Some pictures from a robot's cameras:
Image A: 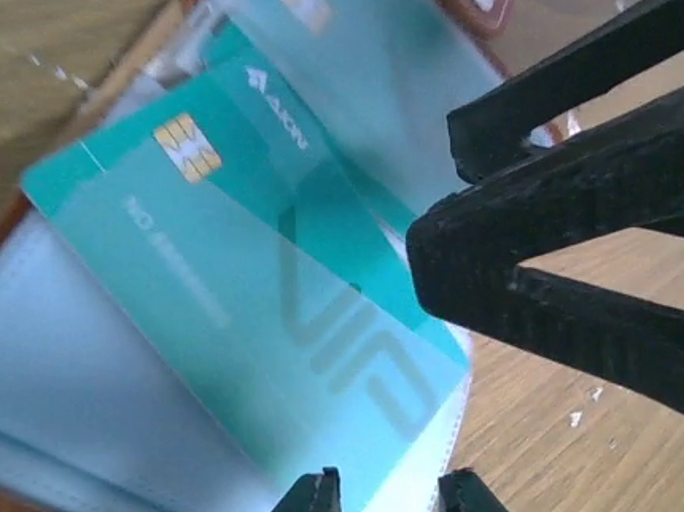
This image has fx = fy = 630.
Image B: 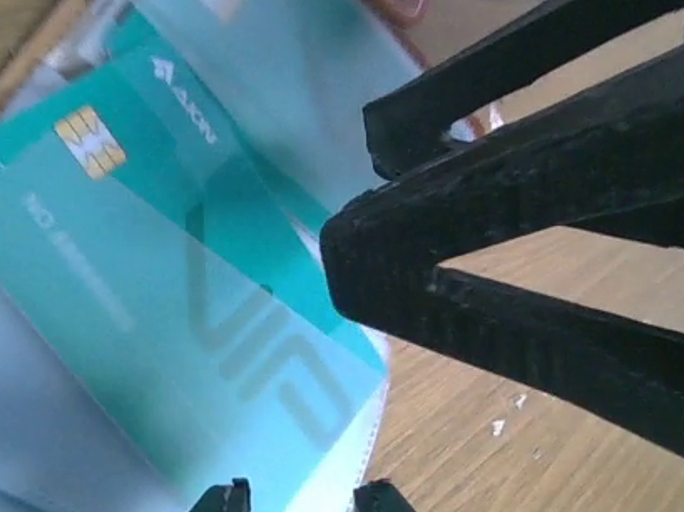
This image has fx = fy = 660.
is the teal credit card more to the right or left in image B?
Left.
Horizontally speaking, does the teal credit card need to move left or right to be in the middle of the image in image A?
Right.
